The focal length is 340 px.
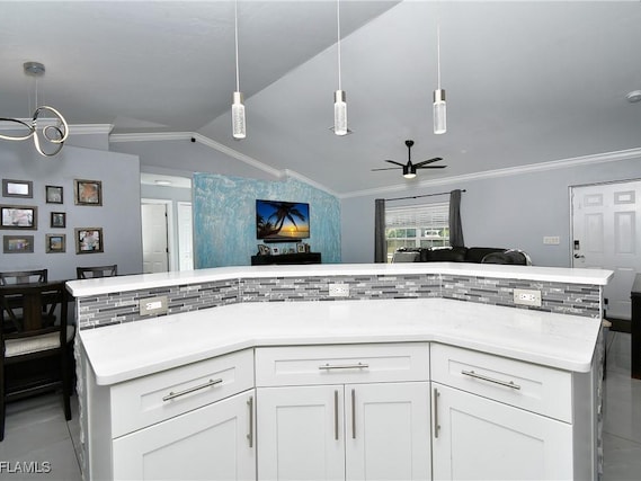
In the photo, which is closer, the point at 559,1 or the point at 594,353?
the point at 594,353

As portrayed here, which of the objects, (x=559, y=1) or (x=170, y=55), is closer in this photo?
(x=559, y=1)

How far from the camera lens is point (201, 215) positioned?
599cm

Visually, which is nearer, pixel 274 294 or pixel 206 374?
pixel 206 374

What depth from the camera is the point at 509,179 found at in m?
5.43

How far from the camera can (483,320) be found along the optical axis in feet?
4.61

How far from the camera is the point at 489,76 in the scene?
3.31 meters

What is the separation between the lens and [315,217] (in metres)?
7.56

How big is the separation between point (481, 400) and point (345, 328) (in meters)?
0.54

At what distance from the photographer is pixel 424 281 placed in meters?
1.85

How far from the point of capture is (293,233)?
283 inches

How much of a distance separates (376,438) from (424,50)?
3.23 m

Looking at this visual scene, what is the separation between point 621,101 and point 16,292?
540 cm

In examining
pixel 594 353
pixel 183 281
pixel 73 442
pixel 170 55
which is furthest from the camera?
pixel 170 55

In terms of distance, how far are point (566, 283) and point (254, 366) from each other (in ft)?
4.48

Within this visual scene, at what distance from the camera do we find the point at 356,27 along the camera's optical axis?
303 centimetres

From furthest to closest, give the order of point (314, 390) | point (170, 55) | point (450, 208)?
point (450, 208), point (170, 55), point (314, 390)

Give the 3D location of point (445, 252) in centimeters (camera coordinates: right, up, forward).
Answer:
(193, -19, 515)

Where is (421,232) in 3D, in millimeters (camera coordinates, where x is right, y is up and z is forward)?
(2028, 154, 6687)

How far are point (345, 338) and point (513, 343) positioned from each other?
58 centimetres

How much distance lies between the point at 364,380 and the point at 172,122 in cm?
493

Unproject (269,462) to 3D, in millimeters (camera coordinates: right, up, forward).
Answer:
(-188, -832, 1280)

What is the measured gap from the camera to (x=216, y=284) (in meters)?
1.82
